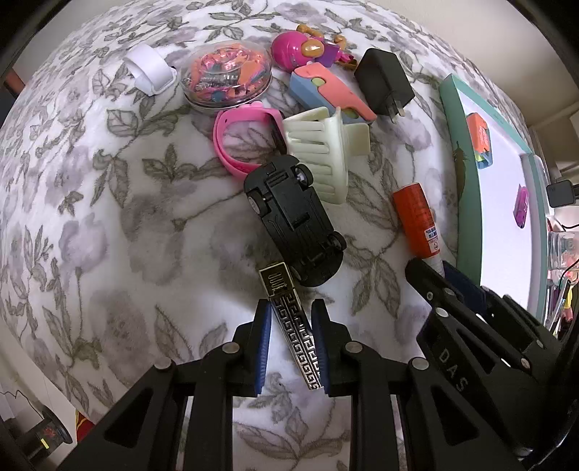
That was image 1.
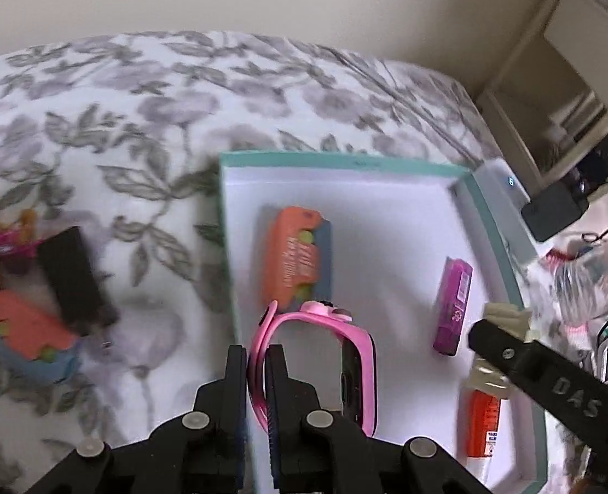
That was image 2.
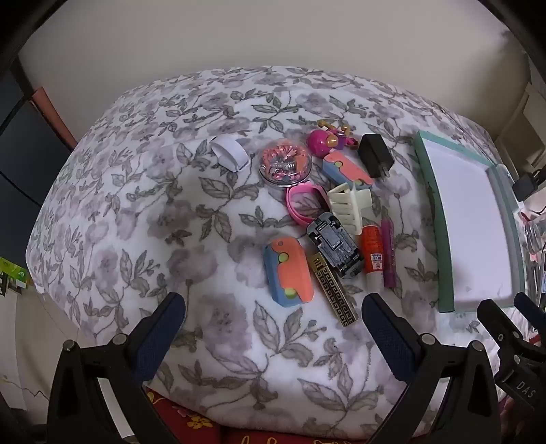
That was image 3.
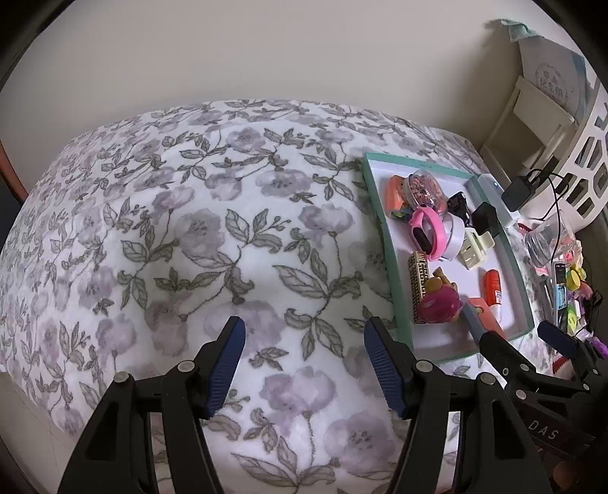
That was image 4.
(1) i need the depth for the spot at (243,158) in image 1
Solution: In camera coordinates, the spot at (243,158) in image 1 has a depth of 13.6 cm.
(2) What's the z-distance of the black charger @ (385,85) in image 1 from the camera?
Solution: The black charger @ (385,85) in image 1 has a depth from the camera of 12.0 cm.
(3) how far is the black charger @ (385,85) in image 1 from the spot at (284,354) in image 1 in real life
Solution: The actual distance between the spot at (284,354) in image 1 and the black charger @ (385,85) in image 1 is close to 20.1 cm.
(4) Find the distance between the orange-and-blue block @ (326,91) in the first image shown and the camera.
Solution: Measured from the camera, the orange-and-blue block @ (326,91) in the first image shown is 12.8 cm away.
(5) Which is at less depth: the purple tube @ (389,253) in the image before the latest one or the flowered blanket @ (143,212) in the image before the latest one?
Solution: Weighing the purple tube @ (389,253) in the image before the latest one against the flowered blanket @ (143,212) in the image before the latest one for camera distance, the nearer is the purple tube.
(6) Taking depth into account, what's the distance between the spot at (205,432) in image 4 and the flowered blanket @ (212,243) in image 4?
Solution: Measured in 3D, the distance from the spot at (205,432) in image 4 to the flowered blanket @ (212,243) in image 4 is 20.1 cm.
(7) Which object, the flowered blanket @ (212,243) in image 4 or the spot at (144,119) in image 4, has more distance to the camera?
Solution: Of the flowered blanket @ (212,243) in image 4 and the spot at (144,119) in image 4, the camera is farther from the spot at (144,119) in image 4.
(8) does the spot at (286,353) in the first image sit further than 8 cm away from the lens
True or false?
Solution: True.
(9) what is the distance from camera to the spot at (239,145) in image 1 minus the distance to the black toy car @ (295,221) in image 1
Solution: The extra depth of the spot at (239,145) in image 1 over the black toy car @ (295,221) in image 1 is 2.5 cm.
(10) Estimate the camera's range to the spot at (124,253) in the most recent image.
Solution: The spot at (124,253) in the most recent image is at a depth of 23.5 cm.
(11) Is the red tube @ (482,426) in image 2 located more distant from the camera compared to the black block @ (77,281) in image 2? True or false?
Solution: True.
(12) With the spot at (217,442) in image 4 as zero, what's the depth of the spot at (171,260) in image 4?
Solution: The difference in camera distance, the spot at (171,260) in image 4 minus the spot at (217,442) in image 4, is 8.3 cm.
